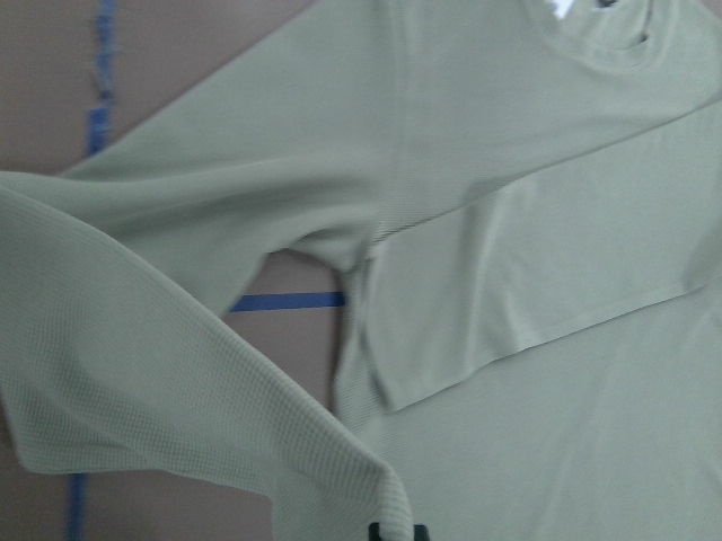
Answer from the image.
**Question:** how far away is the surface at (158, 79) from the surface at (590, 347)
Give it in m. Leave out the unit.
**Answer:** 0.418

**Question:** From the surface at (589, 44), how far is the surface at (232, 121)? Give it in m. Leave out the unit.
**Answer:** 0.328

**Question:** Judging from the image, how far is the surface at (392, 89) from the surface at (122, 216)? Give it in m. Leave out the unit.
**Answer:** 0.226

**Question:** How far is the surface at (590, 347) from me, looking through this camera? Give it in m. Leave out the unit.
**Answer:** 0.484

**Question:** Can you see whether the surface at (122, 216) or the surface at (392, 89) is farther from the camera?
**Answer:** surface at (392, 89)

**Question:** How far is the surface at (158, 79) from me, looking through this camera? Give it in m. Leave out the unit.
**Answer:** 0.325

